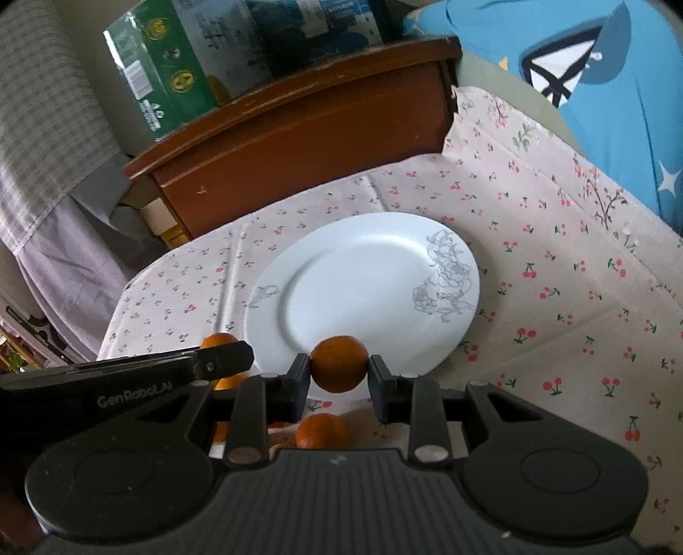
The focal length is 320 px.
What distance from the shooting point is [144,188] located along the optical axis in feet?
2.030

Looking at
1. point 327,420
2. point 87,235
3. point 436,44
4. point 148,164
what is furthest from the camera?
point 87,235

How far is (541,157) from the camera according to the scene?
229 millimetres

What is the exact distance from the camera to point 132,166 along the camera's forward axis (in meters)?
0.364

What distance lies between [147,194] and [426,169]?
1.956 feet

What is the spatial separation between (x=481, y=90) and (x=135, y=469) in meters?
0.409

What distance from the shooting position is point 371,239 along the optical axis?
313 mm

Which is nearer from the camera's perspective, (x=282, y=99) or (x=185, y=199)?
(x=282, y=99)

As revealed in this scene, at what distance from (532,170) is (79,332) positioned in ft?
2.841

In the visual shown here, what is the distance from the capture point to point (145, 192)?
610mm

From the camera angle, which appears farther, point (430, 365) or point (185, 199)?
point (185, 199)

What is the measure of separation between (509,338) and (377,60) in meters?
0.331

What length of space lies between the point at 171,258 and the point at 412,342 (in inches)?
15.76

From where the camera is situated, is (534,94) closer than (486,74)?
Yes

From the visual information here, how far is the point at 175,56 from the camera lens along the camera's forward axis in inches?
10.79

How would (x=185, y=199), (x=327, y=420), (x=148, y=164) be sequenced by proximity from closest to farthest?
(x=327, y=420)
(x=148, y=164)
(x=185, y=199)

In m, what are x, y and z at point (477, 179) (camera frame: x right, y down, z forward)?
(0.166, -0.128, 0.337)

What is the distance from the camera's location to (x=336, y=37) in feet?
1.463

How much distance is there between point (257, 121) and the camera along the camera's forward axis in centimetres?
35.8

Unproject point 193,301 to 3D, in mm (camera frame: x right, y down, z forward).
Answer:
(-174, 17, 356)

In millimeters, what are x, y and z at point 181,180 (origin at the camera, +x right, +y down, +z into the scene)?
(-227, -155, 403)

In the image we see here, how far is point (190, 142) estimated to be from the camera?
0.353 meters

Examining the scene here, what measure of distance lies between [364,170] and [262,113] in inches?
6.39
